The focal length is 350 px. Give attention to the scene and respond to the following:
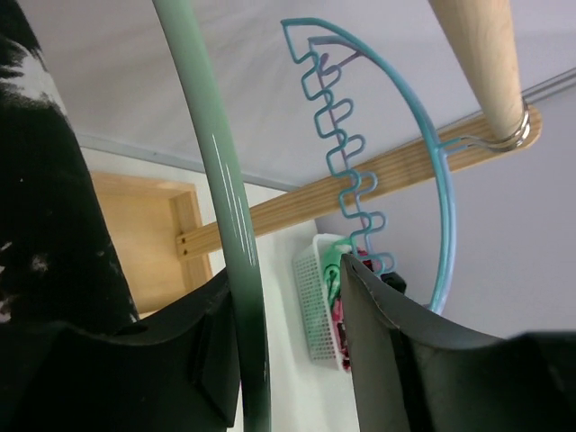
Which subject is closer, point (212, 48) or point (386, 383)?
point (386, 383)

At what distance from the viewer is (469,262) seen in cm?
88.9

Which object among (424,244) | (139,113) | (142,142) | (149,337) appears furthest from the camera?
(424,244)

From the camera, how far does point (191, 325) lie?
0.076m

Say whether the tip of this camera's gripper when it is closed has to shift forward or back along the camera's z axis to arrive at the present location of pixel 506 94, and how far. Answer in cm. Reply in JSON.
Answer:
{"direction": "forward", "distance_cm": 10.3}

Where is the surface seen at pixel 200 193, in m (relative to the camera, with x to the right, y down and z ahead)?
(-0.201, -0.051, 0.766)

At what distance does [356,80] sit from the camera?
63.7 cm

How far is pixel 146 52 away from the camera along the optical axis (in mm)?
463

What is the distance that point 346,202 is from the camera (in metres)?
0.457

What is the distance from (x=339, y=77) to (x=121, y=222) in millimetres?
440

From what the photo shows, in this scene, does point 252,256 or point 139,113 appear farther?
point 139,113

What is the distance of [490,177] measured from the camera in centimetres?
87.1

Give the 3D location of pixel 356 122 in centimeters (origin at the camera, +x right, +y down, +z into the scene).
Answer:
(14.6, -21.3, 79.9)

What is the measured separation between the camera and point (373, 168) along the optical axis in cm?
44.4

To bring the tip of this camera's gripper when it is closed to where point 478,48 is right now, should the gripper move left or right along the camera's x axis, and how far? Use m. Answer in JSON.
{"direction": "right", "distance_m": 0.101}

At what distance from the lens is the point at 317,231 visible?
111.2cm

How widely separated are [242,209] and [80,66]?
1.613 ft

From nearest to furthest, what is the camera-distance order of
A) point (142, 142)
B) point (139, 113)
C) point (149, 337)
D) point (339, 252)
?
point (149, 337) → point (139, 113) → point (142, 142) → point (339, 252)

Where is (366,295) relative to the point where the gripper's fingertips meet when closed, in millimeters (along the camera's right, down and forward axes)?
(20, 3, -50)

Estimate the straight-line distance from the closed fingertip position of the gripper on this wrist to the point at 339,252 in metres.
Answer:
0.724

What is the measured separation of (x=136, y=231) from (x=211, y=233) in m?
0.131

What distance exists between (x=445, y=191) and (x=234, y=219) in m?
0.314

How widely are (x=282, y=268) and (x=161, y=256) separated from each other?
0.350 metres

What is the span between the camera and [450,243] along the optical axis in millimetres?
352

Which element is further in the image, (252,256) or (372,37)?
(372,37)

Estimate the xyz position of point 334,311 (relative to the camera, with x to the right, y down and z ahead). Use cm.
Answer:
(9.6, 22.0, 81.3)

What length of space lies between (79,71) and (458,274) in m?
0.905
